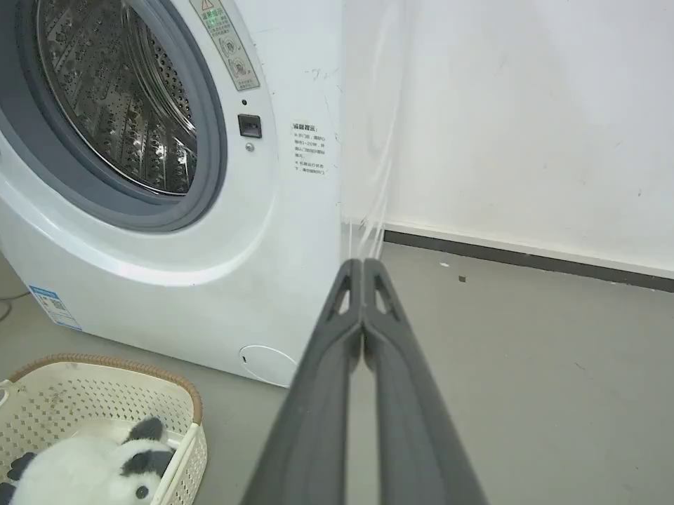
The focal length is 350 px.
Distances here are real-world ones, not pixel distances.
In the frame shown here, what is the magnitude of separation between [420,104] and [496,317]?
0.519 meters

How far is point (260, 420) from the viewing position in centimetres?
60.0

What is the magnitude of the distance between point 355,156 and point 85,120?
0.473m

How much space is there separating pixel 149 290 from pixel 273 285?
0.229 metres

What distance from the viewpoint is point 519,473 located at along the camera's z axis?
1.725ft

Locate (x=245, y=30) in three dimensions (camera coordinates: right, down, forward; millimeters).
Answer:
(-77, -186, 287)

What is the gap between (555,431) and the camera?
0.576m

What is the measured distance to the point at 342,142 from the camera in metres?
0.316

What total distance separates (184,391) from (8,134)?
0.417 m

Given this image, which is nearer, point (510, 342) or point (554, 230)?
point (510, 342)

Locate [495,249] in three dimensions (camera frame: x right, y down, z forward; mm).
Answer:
(426, -8, 906)

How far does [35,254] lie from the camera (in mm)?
582

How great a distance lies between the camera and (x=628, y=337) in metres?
0.730

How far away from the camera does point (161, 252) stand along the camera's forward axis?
51.2 centimetres

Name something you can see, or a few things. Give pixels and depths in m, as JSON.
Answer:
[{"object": "plush toy", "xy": [83, 470], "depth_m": 0.444}, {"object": "basket", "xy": [70, 399], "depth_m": 0.562}]

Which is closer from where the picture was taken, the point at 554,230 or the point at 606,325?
the point at 606,325

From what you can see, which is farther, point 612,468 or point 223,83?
point 612,468

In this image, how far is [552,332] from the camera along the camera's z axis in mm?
746
